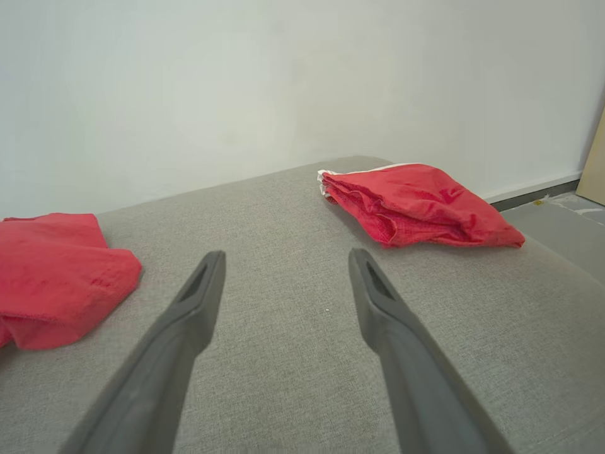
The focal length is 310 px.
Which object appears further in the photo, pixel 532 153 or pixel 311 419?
pixel 532 153

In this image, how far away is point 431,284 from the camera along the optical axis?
0.853 ft

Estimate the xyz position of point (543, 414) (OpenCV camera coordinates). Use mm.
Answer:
(148, 114, 175)

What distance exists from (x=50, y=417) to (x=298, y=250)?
0.765ft

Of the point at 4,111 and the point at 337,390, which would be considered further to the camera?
the point at 4,111

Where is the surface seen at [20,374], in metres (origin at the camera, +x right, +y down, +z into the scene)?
(-0.218, 0.114, 0.217)

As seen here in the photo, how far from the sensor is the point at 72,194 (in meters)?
0.62

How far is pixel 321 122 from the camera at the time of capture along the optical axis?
0.69 meters

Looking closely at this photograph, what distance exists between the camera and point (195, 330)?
0.256 feet

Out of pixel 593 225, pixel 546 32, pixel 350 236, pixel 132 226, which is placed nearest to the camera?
pixel 350 236

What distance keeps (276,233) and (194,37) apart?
45.2 centimetres

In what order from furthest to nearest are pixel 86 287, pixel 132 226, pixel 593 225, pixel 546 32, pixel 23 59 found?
pixel 593 225
pixel 546 32
pixel 23 59
pixel 132 226
pixel 86 287

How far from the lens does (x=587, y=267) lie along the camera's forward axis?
2.210 ft

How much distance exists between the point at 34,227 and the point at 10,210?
1.490 ft

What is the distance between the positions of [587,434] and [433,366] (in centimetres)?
19.8

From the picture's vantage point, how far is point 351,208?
32.0 cm

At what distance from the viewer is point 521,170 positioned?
891 mm

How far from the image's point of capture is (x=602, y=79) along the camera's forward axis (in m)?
0.84

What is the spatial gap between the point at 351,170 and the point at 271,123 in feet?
0.82

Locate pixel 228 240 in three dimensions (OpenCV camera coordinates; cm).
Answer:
(-8.3, 1.5, 34.0)

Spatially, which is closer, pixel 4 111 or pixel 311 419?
pixel 311 419

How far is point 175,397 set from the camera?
0.212 feet

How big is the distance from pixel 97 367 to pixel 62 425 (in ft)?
0.14
